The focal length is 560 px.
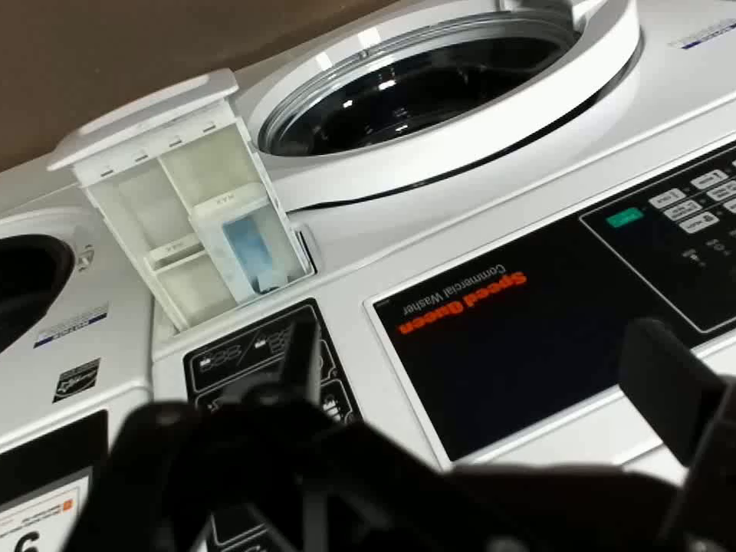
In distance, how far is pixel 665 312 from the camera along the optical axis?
344 mm

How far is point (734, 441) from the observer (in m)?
0.094

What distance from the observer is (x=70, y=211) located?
2.201 ft

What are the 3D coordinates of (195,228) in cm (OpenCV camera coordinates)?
(-12.6, -3.5, 41.2)

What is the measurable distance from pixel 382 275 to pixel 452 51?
42.9 cm

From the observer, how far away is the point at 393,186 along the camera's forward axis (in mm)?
515

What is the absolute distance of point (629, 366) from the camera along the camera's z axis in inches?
6.18

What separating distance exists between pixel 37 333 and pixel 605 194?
1.644ft

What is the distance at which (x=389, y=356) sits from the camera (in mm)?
376

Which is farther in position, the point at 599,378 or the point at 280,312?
the point at 280,312

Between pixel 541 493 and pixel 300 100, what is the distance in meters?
0.698

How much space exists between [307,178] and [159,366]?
22.1cm

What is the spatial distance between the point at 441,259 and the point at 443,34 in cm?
43.6

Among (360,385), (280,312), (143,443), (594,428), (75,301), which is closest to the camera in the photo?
(143,443)

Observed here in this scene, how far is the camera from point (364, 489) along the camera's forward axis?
8.4 centimetres

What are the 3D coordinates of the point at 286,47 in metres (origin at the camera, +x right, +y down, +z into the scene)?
(-0.140, -0.391, 0.962)

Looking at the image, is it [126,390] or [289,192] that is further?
[289,192]

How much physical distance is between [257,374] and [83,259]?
12.47 inches

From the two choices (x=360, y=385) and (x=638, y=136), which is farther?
(x=638, y=136)

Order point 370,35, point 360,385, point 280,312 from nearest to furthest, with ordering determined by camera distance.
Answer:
point 360,385 < point 280,312 < point 370,35

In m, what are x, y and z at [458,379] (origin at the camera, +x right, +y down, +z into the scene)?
(0.055, 0.064, 0.348)

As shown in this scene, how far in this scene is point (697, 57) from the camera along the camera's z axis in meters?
0.543

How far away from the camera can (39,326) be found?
1.694ft
